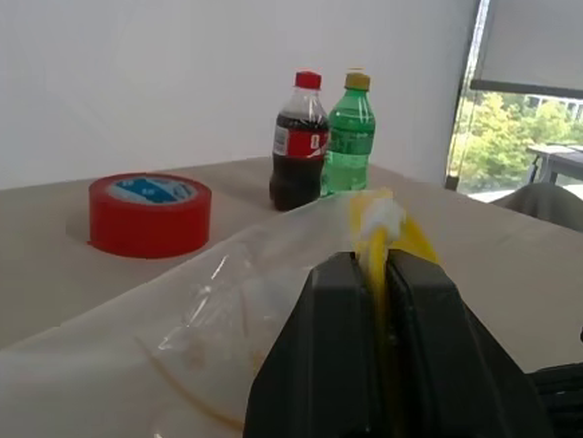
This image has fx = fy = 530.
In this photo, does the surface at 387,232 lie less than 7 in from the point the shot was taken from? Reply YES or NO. YES
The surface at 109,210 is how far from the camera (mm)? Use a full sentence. Along the camera's viewing axis, the surface at 109,210 is 459 mm out.
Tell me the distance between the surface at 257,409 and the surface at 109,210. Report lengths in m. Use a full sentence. A string stretched from the surface at 257,409 to the surface at 109,210 would measure 0.424 m.
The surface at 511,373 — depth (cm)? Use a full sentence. The camera is separated from the surface at 511,373 by 6.3 cm.
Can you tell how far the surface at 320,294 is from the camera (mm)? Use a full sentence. Relative to the camera, the surface at 320,294 sits at a depth of 74 mm.
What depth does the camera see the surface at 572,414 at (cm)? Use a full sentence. The surface at 572,414 is at a depth of 19.6 cm.
